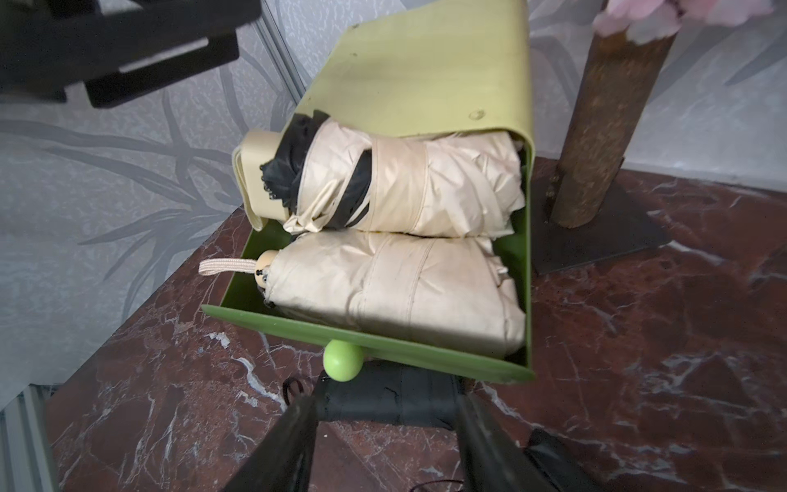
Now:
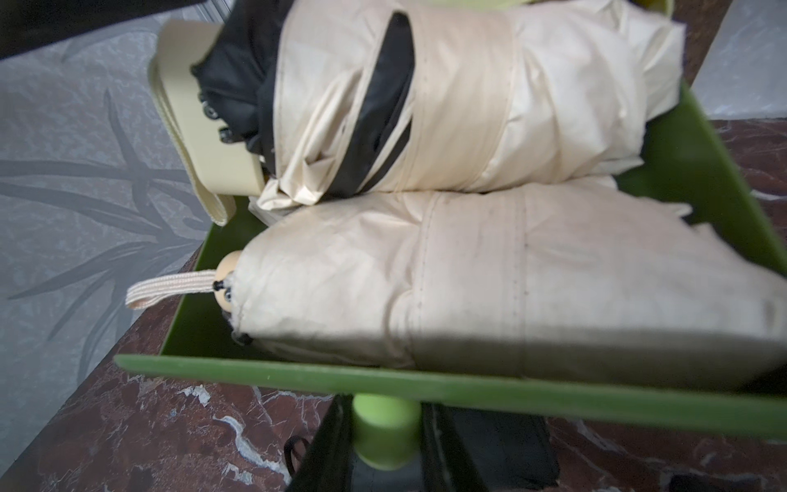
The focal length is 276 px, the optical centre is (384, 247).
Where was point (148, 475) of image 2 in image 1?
[181, 391]
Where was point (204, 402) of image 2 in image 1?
[225, 345]
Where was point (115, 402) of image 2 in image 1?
[155, 336]
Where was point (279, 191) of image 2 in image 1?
[297, 223]
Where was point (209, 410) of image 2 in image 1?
[228, 351]
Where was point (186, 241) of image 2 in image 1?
[215, 212]
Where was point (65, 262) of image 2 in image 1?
[120, 219]
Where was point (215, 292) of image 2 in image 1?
[256, 275]
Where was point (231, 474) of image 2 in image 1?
[242, 398]
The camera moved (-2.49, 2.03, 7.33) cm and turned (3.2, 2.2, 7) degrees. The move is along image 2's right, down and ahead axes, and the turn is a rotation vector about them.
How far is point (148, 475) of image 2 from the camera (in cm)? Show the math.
In image 1: (181, 391)
Lens distortion: small, but non-square pixels can throw off triangulation
Estimated depth ≈ 28.4 cm
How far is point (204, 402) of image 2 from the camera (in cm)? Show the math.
In image 1: (225, 345)
Lens distortion: small, but non-square pixels can throw off triangulation
Estimated depth ≈ 31.2 cm
